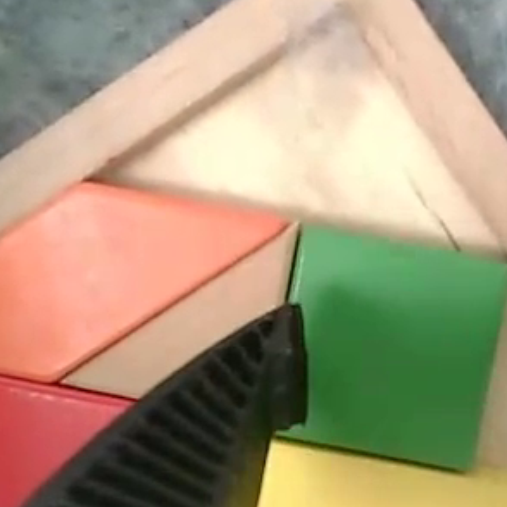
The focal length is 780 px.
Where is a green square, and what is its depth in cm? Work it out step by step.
Pixel: (397, 344)
Edges: (369, 454), (408, 242)
Size in the image = √((408 - 369)² + (454 - 242)²) = 216 px
Physical size ≈ 4.1 cm
Depth = focal length × physical size / size in the image = 780 × 4.1 / 216 = 14.8 cm
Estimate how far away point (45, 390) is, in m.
0.15
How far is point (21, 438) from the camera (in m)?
0.15
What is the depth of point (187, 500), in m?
0.09
